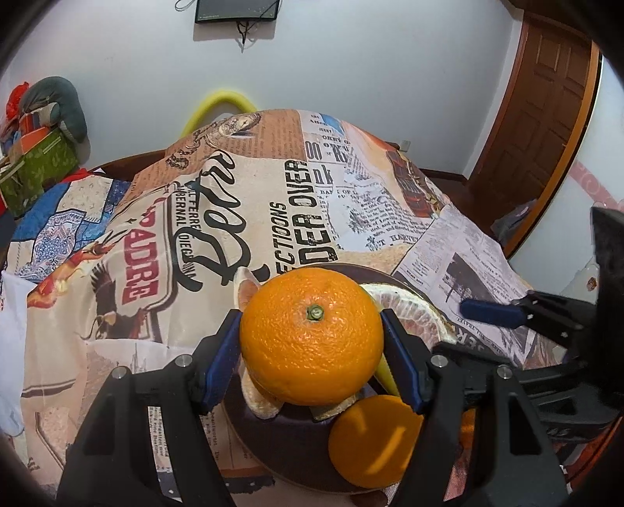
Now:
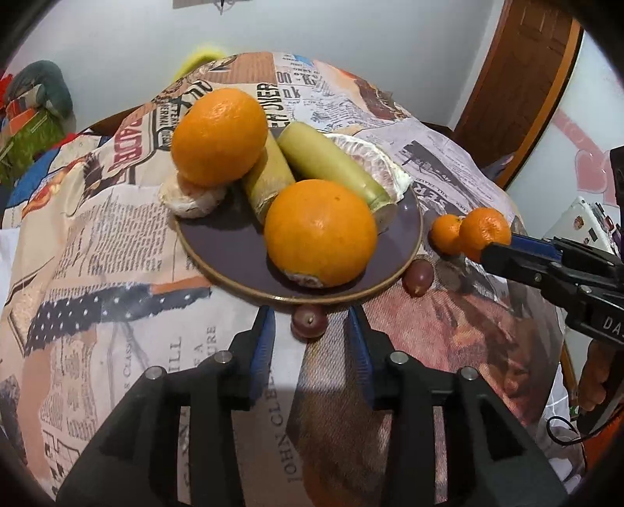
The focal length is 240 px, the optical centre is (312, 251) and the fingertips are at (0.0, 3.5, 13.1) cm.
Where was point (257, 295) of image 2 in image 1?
[321, 492]
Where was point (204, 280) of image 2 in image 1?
[264, 470]
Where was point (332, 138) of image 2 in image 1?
[387, 298]
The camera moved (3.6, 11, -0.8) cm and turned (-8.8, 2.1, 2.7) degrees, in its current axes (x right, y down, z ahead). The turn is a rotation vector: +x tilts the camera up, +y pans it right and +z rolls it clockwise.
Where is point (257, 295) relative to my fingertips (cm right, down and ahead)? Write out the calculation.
Match in image 1: (321, 492)
Lens distortion: too large to triangulate
Depth by eye ≈ 11.9 cm
Right of the camera = (x - centre x) × depth / focal length = (257 - 312) × 11.9 / 240 = -2.7 cm
Down from the camera = (y - centre y) × depth / focal length = (295 - 251) × 11.9 / 240 = 2.2 cm
From the fingertips = (right, down, depth) - fingertips = (-2.7, 2.2, 11.9) - (0.0, 3.5, 13.1) = (-2.7, -1.3, -1.2) cm
Between the fingers? maybe
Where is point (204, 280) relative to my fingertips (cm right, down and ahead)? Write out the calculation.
Match in image 1: (264, 470)
Lens distortion: too large to triangulate
Depth by eye ≈ 13.2 cm
Right of the camera ≈ -6.5 cm
Down from the camera ≈ 1.8 cm
From the fingertips = (right, down, depth) - fingertips = (-6.5, 1.8, 13.2) - (0.0, 3.5, 13.1) = (-6.5, -1.7, 0.1) cm
Between the fingers? no
